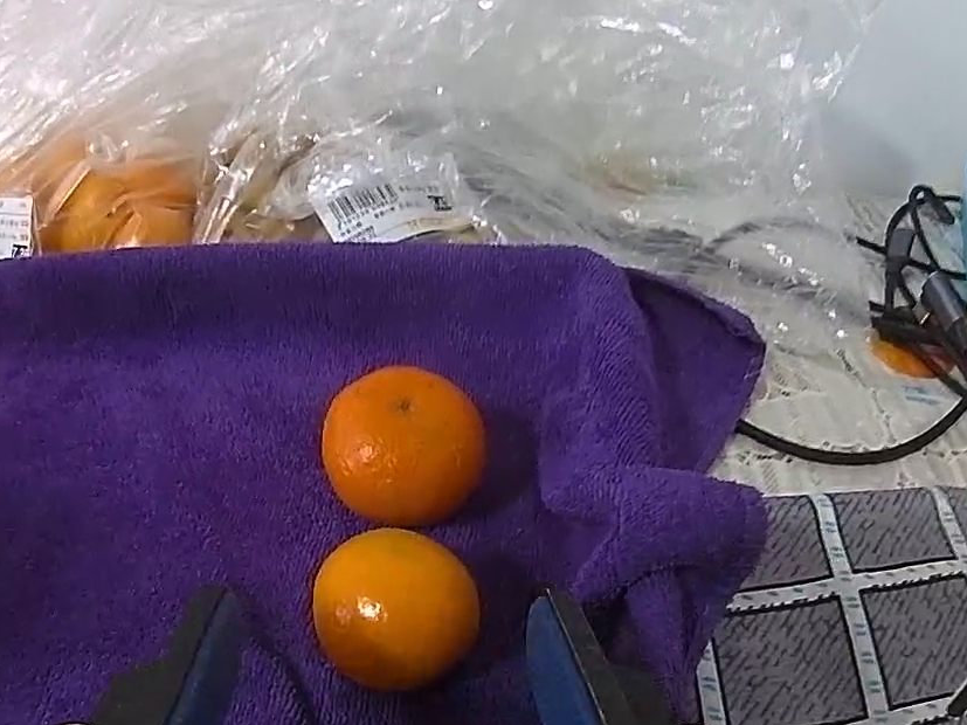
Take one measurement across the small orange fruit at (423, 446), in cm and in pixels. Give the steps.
Real size ≈ 3.9 cm
Edges: (322, 446), (484, 446)
Size in pixels = 484 − 322 = 162 px
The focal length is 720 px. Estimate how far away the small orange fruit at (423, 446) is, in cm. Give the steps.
Distance from the camera = focal length × real size ÷ size in pixels = 720 × 3.9 ÷ 162 = 17.3 cm
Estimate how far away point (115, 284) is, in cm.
23.3
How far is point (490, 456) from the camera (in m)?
0.19
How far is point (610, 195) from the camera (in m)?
0.26
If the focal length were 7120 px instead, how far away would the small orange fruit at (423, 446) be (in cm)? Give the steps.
Distance from the camera = focal length × real size ÷ size in pixels = 7120 × 3.9 ÷ 162 = 171.4 cm
